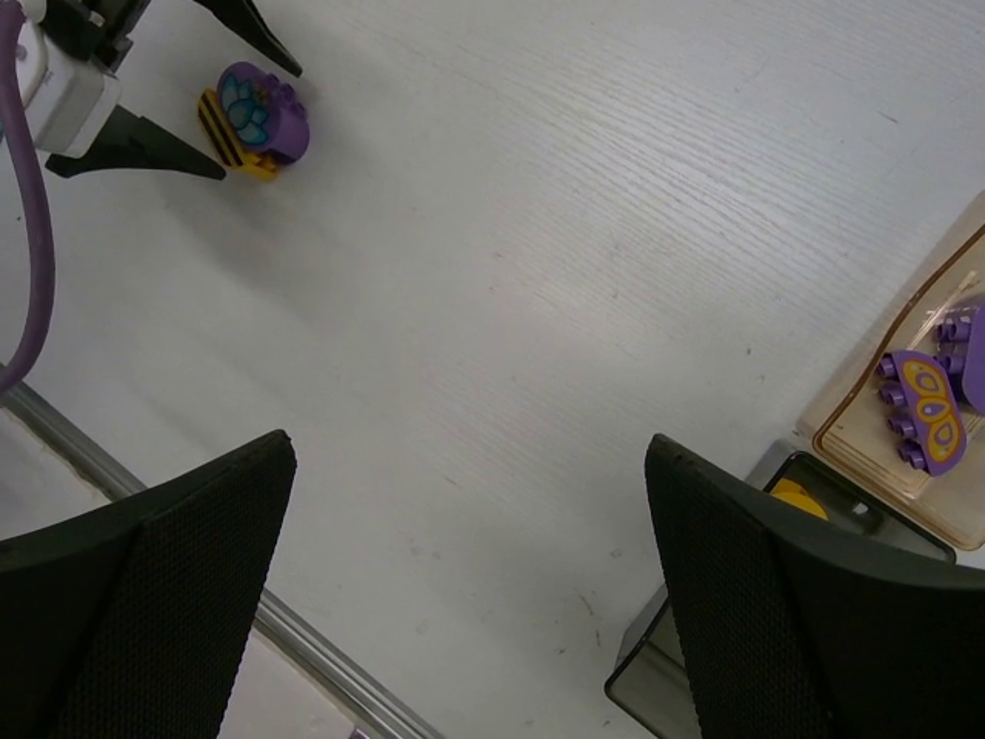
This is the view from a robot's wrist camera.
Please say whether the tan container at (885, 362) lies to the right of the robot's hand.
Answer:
yep
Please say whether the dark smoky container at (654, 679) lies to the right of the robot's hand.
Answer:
yep
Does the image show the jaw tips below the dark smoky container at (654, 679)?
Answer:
nope
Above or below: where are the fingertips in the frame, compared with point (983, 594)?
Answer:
above
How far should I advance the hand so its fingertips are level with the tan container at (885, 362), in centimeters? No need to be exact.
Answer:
11 cm
